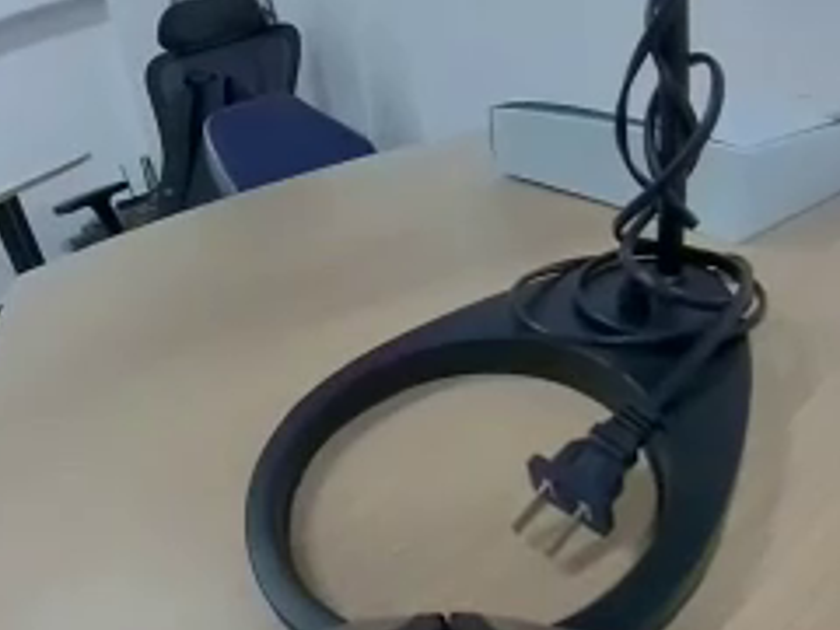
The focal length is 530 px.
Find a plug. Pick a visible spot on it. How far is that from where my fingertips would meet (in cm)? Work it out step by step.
Where the fingertips would meet: pixel (426, 613), depth ≈ 10.7 cm
Plug: pixel (575, 484), depth ≈ 14.2 cm
Ahead = object depth - fingertip depth = 14.2 - 10.7 = 3.5 cm
Right of the fingertips ≈ 3.9 cm
Down from the fingertips ≈ -2.0 cm
Straight-line distance = sqrt(ahead^2 + right^2 + down^2) = sqrt(3.5^2 + 3.9^2 + (-2.0)^2) = 5.6 cm
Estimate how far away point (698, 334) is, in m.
0.182
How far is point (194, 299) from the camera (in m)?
0.326
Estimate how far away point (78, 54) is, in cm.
203.6
